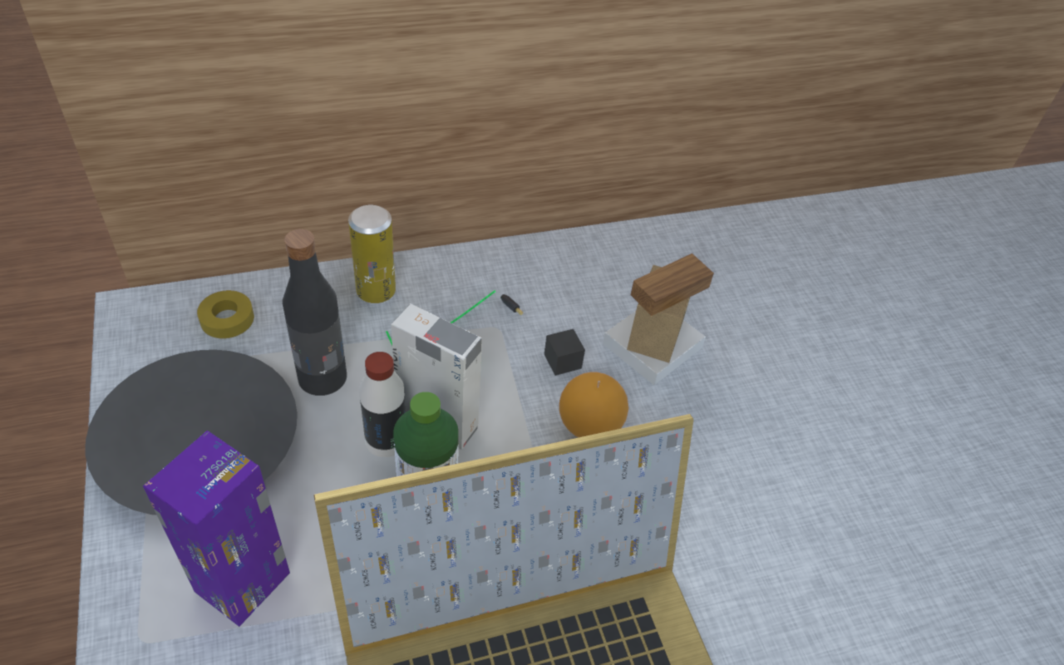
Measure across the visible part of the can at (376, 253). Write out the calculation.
Real size ≈ 5.1 cm
Edge pixels: (353, 256), (393, 252)
Size in pixels = √((393 − 353)² + (256 − 252)²) = 40 px
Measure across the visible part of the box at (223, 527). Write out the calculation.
Real size ≈ 9.8 cm
Edge pixels: (174, 552), (270, 505)
Size in pixels = √((270 − 174)² + (552 − 505)²) = 107 px
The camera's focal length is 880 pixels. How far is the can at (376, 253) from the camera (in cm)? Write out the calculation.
Depth = focal length × real size / size in pixels = 880 × 5.1 / 40 = 112.2 cm
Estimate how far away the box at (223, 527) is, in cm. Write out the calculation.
Depth = focal length × real size / size in pixels = 880 × 9.8 / 107 = 80.6 cm
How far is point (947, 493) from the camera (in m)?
1.045
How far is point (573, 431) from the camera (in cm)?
102.4
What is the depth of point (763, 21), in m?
1.383
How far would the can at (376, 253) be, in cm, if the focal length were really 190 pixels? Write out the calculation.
Depth = focal length × real size / size in pixels = 190 × 5.1 / 40 = 24.2 cm
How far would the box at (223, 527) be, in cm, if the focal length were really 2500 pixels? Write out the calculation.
Depth = focal length × real size / size in pixels = 2500 × 9.8 / 107 = 229.0 cm
